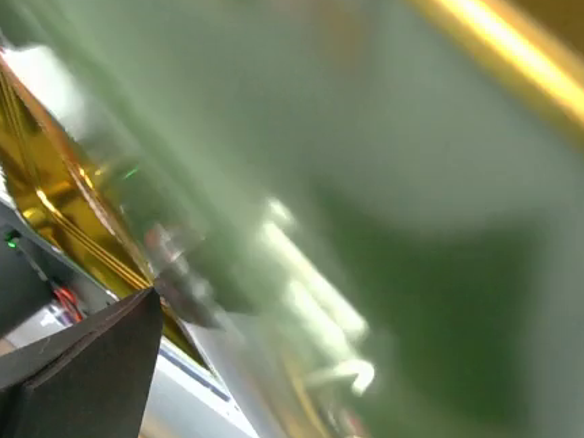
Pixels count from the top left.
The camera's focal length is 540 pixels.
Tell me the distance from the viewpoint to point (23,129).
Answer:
0.184 meters.
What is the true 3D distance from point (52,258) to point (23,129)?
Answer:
0.221 meters.
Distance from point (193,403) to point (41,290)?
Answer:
0.138 meters.
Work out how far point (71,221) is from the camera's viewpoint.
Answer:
0.214 meters.
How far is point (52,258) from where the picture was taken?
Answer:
0.382 meters.
